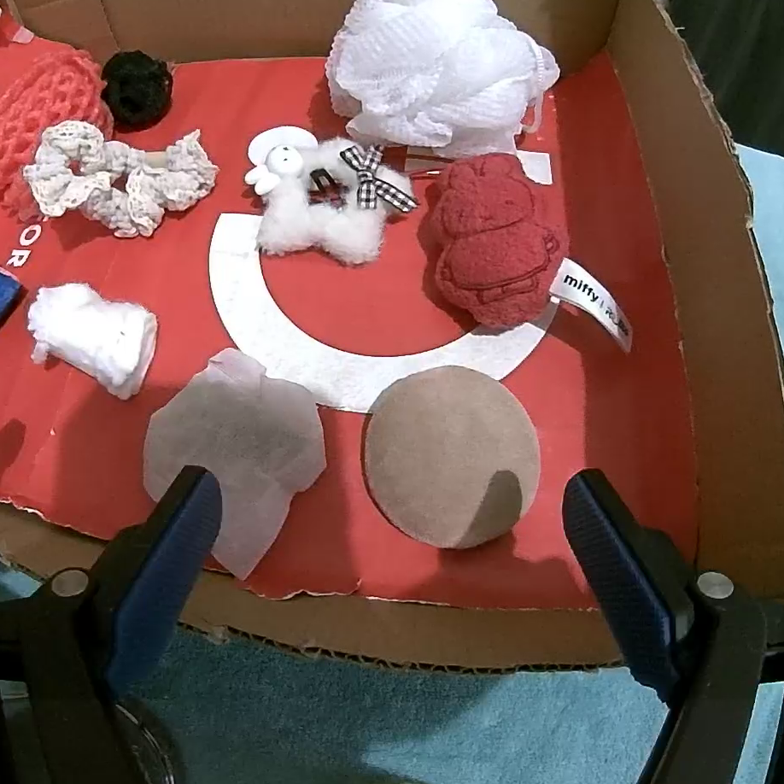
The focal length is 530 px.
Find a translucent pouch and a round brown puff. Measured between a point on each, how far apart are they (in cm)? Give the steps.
Translucent pouch: at (236, 449), depth ~ 14.5 cm
Round brown puff: at (451, 453), depth ~ 14.6 cm
Gap in the image plane ~ 6.2 cm
Depth gap = 14.6 - 14.5 = 0.1 cm
Straight-line distance = sqrt(gap in the image plane**2 + depth gap**2) = sqrt(6.2**2 + 0.1**2) = 6.2 cm
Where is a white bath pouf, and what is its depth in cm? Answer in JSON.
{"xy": [436, 56], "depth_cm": 17.5}
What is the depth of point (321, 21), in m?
0.237
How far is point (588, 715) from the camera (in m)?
0.121
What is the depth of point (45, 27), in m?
0.232
